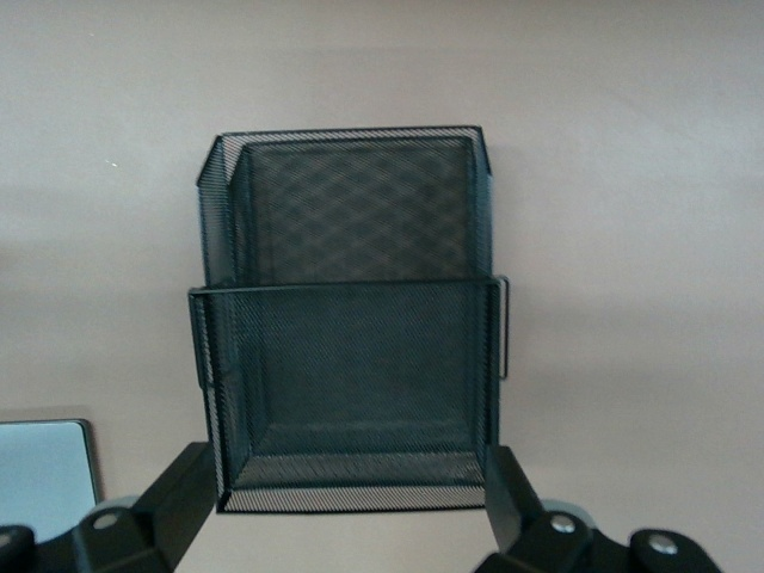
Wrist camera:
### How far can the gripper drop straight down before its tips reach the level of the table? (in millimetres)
357 mm.

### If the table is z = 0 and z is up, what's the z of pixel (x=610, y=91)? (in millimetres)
0 mm.

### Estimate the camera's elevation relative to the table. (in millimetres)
509 mm.

